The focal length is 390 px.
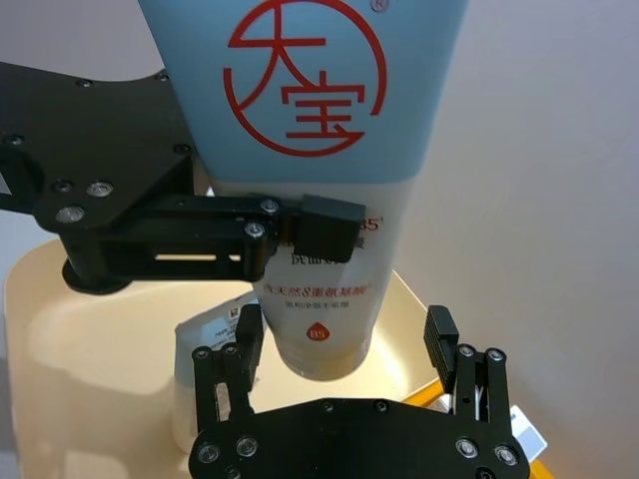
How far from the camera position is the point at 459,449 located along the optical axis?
0.354ft

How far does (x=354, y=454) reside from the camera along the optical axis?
0.349 feet

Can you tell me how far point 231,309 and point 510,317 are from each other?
244 millimetres

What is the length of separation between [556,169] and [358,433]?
0.27 m

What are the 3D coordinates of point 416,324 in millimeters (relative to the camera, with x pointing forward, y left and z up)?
(421, -102, -92)

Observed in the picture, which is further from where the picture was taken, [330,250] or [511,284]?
[511,284]

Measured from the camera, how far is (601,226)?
27.1cm

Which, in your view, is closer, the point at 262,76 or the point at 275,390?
the point at 262,76

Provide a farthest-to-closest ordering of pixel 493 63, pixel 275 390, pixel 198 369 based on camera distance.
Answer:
1. pixel 275 390
2. pixel 493 63
3. pixel 198 369

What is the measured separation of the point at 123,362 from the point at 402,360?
284 millimetres

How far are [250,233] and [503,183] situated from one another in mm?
283

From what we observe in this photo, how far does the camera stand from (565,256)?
0.965 feet

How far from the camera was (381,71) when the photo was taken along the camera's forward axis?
0.08 meters

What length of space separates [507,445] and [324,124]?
10.2cm

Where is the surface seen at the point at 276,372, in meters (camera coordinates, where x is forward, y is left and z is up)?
(0.399, 0.046, -0.136)

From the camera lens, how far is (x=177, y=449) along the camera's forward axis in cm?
32.2

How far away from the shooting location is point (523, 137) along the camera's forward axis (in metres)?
0.31

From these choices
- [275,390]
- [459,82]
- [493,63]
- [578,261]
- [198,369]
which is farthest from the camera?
[275,390]

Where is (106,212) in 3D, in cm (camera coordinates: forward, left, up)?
(9.8, 5.4, 0.7)

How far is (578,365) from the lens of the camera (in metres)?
0.30

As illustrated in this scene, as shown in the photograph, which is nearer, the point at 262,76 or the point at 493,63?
the point at 262,76

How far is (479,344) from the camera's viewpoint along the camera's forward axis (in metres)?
0.37

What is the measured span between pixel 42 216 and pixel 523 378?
0.36 meters
